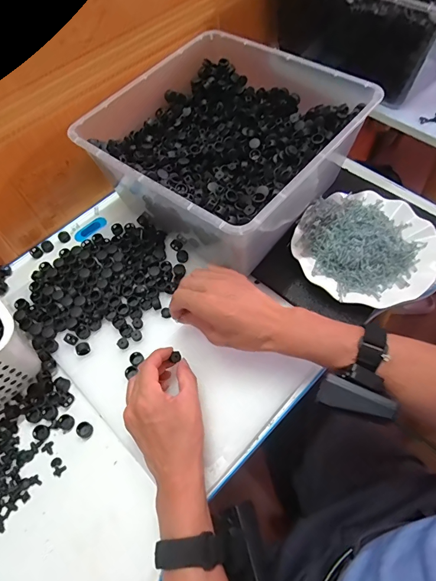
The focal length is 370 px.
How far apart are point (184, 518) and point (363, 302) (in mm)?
311

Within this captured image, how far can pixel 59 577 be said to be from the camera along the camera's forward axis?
14.81 inches

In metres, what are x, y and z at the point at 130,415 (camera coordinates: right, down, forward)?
(-0.088, 0.127, 0.377)

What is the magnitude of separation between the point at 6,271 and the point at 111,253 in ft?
0.540

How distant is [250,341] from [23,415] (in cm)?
29.0

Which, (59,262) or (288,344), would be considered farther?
(59,262)

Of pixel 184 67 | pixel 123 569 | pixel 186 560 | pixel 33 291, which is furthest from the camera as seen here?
pixel 184 67

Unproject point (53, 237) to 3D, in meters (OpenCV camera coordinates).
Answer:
(-0.260, -0.085, 0.591)

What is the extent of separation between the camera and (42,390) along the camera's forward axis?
0.462 m

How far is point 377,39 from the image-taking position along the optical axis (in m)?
0.536

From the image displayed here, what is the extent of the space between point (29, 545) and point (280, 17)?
0.817 meters

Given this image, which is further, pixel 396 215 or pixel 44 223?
pixel 44 223

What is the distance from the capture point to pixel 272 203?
393 millimetres

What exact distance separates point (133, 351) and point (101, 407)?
0.075m

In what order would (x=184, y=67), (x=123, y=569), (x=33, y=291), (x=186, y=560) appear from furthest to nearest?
(x=184, y=67) → (x=33, y=291) → (x=123, y=569) → (x=186, y=560)

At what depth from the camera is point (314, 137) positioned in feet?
1.679

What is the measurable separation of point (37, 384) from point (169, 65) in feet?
1.599

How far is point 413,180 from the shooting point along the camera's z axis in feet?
4.075

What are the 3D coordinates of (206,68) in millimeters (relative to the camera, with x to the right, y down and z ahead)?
(-18, -355, 597)

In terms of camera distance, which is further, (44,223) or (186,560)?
(44,223)

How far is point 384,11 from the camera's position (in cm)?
53.2

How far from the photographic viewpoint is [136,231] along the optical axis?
568 mm

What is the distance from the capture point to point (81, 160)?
0.563 m
